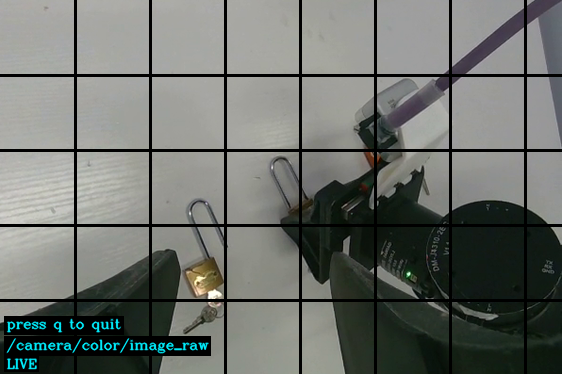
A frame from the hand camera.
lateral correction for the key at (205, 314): 2 inches to the left
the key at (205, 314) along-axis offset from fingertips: 2 inches
